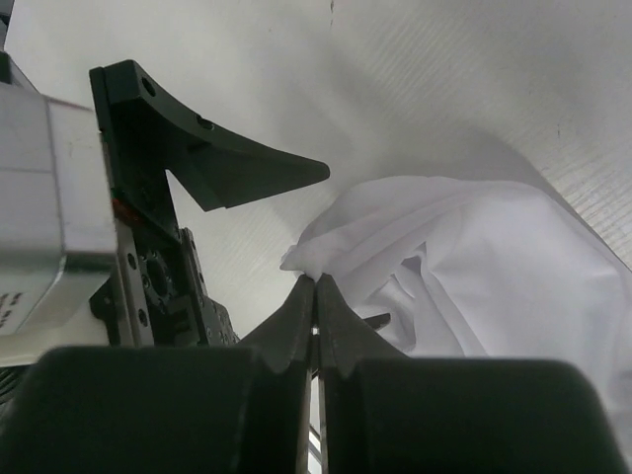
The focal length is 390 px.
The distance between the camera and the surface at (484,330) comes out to two hundred forty millimetres.
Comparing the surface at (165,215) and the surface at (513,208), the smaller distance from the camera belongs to the surface at (165,215).
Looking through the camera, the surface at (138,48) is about three hundred thirty-seven millimetres away.
